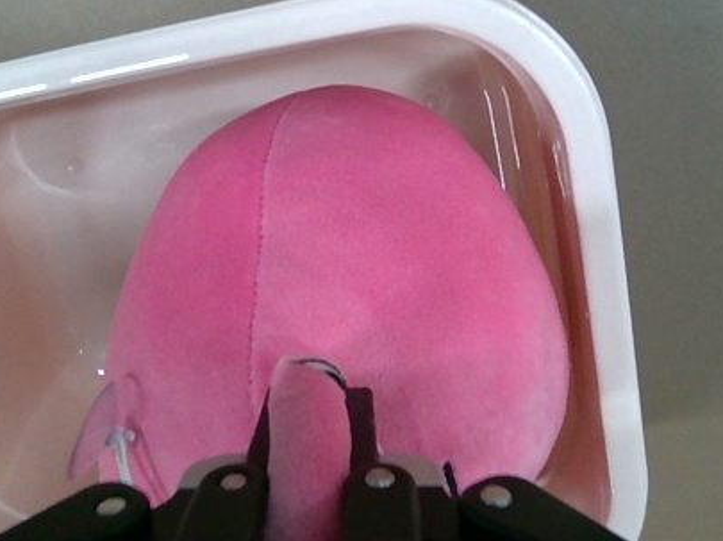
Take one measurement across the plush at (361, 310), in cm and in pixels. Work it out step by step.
Real size: about 13.2 cm
Endpoints: (98, 451), (524, 224)
Apparent size = sqrt((524 - 98)^2 + (451 - 224)^2) = 483 px
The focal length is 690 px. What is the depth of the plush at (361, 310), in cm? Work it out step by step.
Distance from the camera = focal length * real size / apparent size = 690 * 13.2 / 483 = 18.9 cm
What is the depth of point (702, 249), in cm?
35.4
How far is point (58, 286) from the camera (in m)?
0.404
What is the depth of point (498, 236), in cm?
19.3
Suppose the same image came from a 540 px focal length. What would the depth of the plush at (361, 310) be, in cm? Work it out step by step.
Distance from the camera = focal length * real size / apparent size = 540 * 13.2 / 483 = 14.8 cm
